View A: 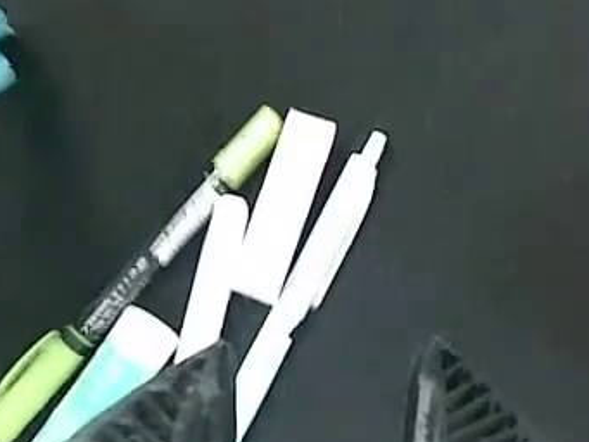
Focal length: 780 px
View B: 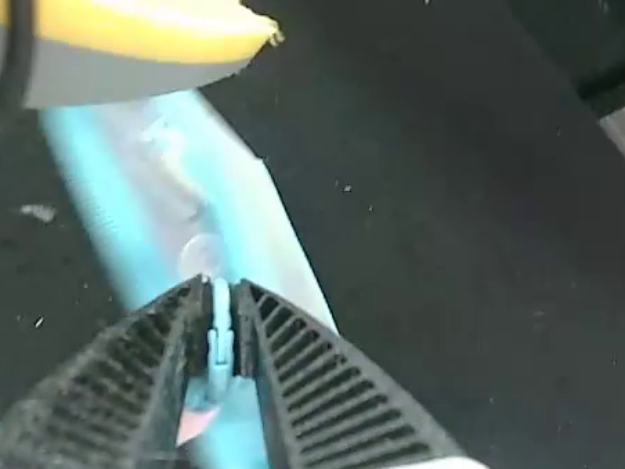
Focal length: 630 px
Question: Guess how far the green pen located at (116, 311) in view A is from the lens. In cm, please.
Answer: Approx. 25 centimeters.

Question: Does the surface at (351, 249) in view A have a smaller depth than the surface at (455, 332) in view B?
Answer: Yes.

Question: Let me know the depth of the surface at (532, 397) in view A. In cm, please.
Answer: Approx. 26 centimeters.

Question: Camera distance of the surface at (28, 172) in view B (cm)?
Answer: Approx. 32 centimeters.

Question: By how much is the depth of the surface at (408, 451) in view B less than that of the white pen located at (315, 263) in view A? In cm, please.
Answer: 17 centimeters.

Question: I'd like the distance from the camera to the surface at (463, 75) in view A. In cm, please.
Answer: Approx. 27 centimeters.

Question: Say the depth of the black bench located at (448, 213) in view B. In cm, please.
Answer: Approx. 40 centimeters.

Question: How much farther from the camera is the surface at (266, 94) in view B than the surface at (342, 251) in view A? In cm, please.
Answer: 12 centimeters.

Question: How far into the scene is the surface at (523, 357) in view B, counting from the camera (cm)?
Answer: Approx. 39 centimeters.

